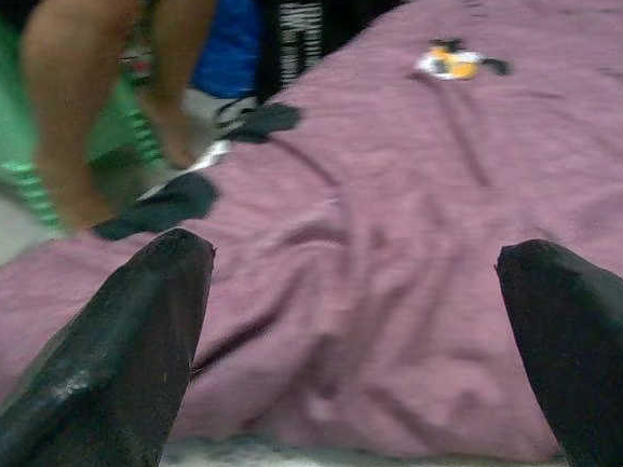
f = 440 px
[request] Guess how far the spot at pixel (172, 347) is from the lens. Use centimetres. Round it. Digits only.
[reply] 8
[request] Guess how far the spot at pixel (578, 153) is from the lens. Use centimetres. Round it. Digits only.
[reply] 39
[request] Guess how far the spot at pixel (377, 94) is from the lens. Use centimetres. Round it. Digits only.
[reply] 49
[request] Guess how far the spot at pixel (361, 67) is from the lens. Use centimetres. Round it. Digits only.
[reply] 55
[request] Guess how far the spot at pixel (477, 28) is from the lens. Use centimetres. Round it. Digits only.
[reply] 66
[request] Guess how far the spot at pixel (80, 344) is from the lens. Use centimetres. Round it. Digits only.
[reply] 6
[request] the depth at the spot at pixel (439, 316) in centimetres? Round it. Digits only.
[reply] 21
